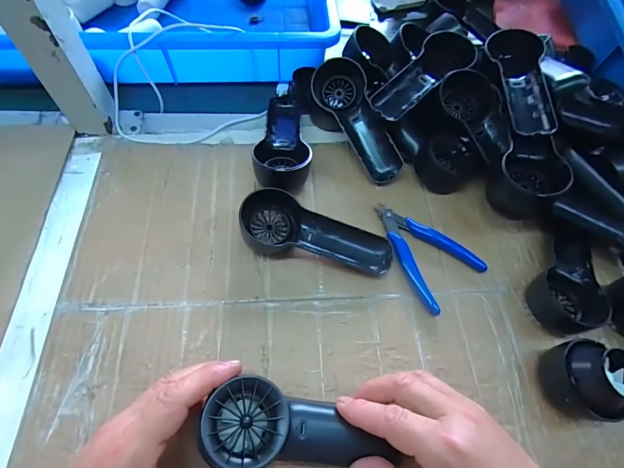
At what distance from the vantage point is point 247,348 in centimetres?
31.3

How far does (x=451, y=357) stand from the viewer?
0.321m

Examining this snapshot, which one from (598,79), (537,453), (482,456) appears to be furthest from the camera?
(598,79)

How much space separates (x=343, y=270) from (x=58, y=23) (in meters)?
0.349

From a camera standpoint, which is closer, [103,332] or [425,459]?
[425,459]

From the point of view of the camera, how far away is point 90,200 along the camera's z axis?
373 millimetres

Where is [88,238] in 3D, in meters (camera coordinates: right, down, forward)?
(-0.222, 0.005, 0.354)

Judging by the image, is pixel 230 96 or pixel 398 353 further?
pixel 230 96

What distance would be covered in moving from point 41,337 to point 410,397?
307 mm

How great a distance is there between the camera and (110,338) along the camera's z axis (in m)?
0.310

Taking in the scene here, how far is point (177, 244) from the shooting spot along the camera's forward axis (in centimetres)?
35.4

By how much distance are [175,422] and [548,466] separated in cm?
28.9

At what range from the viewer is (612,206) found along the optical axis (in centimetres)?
36.8

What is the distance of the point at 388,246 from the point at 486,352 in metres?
0.130

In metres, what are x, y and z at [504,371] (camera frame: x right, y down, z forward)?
(0.171, 0.122, 0.317)

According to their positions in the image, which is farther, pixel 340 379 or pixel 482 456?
pixel 340 379

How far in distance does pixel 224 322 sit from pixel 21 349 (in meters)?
0.169

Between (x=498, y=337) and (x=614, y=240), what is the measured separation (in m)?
0.172

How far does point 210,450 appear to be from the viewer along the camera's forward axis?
218mm

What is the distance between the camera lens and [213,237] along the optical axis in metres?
0.363

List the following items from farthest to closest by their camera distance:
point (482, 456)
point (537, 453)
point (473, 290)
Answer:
1. point (473, 290)
2. point (537, 453)
3. point (482, 456)

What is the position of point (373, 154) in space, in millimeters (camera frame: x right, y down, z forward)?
(70, -92, 411)

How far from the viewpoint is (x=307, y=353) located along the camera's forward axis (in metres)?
0.315
